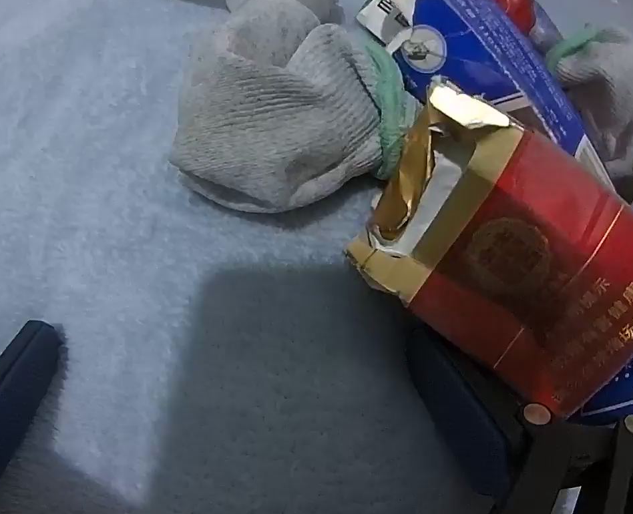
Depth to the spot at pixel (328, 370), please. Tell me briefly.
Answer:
The estimated depth of the spot at pixel (328, 370) from the camera is 11.2 cm.
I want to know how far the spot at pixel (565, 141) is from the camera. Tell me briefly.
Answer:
The spot at pixel (565, 141) sits 12.2 cm from the camera.
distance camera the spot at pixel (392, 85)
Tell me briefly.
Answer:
The camera is separated from the spot at pixel (392, 85) by 12.7 cm.
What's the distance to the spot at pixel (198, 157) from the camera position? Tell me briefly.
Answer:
Looking through the camera, the spot at pixel (198, 157) is about 11.4 cm away.
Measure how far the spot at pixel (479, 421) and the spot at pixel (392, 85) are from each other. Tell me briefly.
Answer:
The spot at pixel (479, 421) and the spot at pixel (392, 85) are 10.4 cm apart.
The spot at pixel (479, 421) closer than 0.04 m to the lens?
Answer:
Nope
